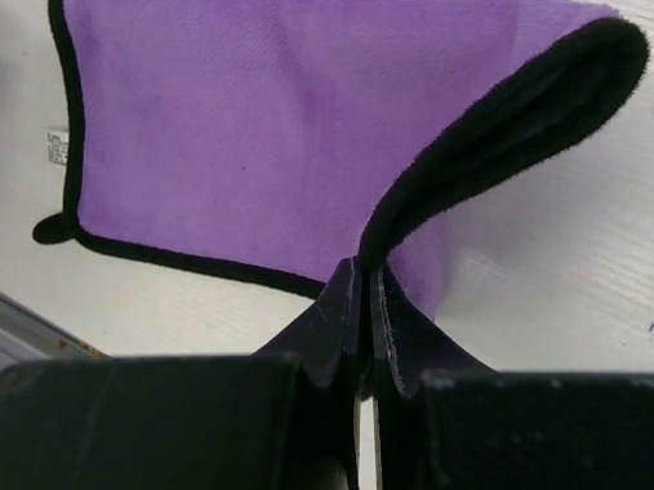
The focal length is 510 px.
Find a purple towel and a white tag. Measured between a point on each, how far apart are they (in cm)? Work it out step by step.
Purple towel: pixel (274, 130), depth ≈ 24.3 cm
White tag: pixel (56, 134), depth ≈ 28.9 cm
Offset across the image ≈ 13.5 cm
Depth offset = 28.9 − 24.3 = 4.6 cm
Distance = √(offset across the image² + depth offset²) = √(13.5² + 4.6²) = 14.3 cm
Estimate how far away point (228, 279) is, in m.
0.27
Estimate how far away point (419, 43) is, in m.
0.21
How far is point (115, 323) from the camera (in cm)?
30.8
